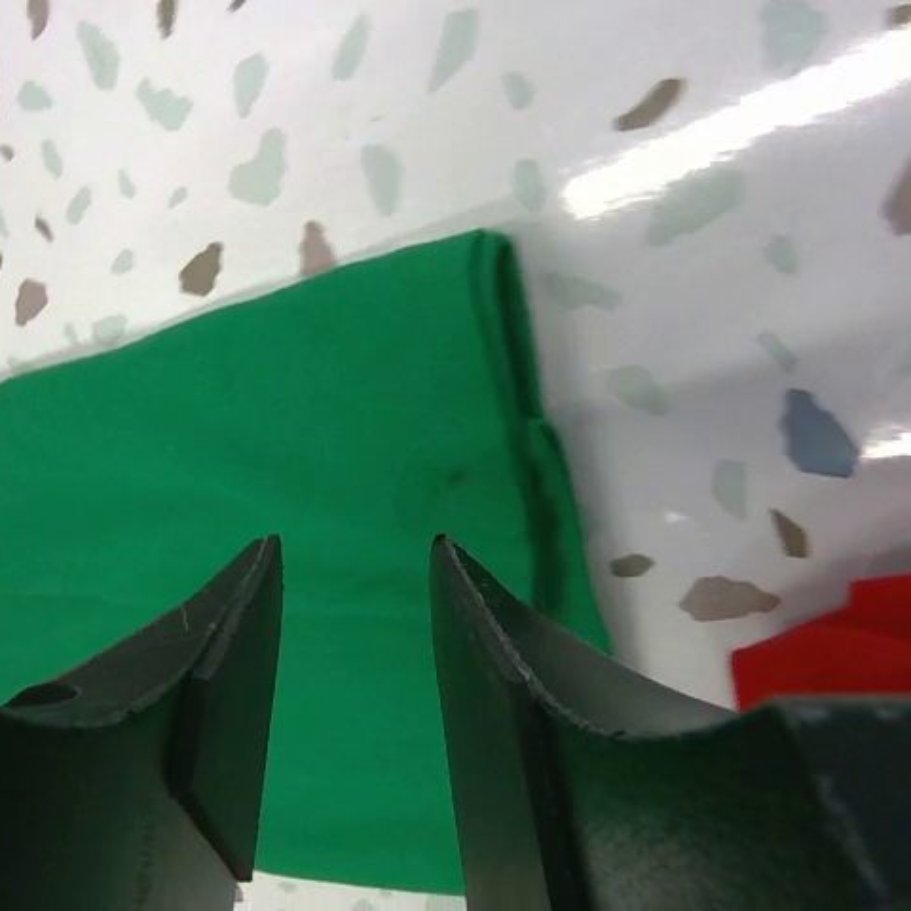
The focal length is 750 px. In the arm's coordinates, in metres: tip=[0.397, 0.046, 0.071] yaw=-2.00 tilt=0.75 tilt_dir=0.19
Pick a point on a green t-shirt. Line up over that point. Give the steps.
Green t-shirt: at (118, 494)
Going straight down, the gripper lands at: (451, 486)
Gap right in the picture ~ -0.116 m
Gap up in the picture ~ -0.020 m
Picture right, in the arm's axes = (cos(yaw), sin(yaw)) = (cos(-2.00), sin(-2.00)) = (-0.416, -0.909)
Picture up, in the arm's axes = (-sin(yaw), cos(yaw)) = (0.909, -0.416)
Move = gap right * picture right + gap up * picture up = -0.116 * (-0.416, -0.909) + (-0.020) * (0.909, -0.416) = (0.030, 0.114) m
New position = tip + move = (0.397, 0.046) + (0.030, 0.114) = (0.427, 0.160) m
Length of the move = sqrt(0.030**2 + 0.114**2) = 0.118 m
Lined up before the move (within 0.02 m)? 0.118 >= 0.02, so no
